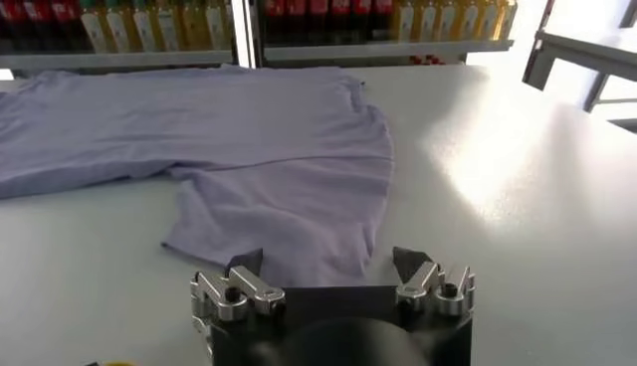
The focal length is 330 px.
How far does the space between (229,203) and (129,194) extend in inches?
3.82

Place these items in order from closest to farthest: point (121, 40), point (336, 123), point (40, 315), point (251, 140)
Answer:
point (40, 315) → point (251, 140) → point (336, 123) → point (121, 40)

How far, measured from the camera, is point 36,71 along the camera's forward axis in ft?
3.882

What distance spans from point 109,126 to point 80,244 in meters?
0.222

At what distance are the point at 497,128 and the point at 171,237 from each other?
38.3cm

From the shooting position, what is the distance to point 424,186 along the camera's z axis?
0.992ft

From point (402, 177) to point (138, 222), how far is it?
0.762 ft

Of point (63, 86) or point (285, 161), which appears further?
point (63, 86)

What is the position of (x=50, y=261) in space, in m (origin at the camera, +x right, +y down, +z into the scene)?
(-0.188, 0.051, 0.226)

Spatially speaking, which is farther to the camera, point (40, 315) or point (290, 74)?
point (290, 74)

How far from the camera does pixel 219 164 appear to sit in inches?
12.77

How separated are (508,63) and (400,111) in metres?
1.531

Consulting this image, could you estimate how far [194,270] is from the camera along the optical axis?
0.218 meters

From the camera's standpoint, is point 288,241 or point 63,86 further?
point 63,86

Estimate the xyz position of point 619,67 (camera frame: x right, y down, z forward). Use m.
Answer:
(0.710, -0.286, 0.783)

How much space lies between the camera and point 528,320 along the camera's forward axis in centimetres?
18.8

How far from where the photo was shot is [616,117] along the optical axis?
2.193m

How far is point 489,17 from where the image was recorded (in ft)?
3.662

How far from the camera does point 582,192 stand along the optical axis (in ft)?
0.965

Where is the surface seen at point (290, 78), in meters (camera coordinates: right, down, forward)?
(-0.056, -0.188, 0.570)

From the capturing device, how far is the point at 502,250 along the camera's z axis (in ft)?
0.769

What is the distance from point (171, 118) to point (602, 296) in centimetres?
45.8

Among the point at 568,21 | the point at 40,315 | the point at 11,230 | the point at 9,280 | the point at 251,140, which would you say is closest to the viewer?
the point at 40,315
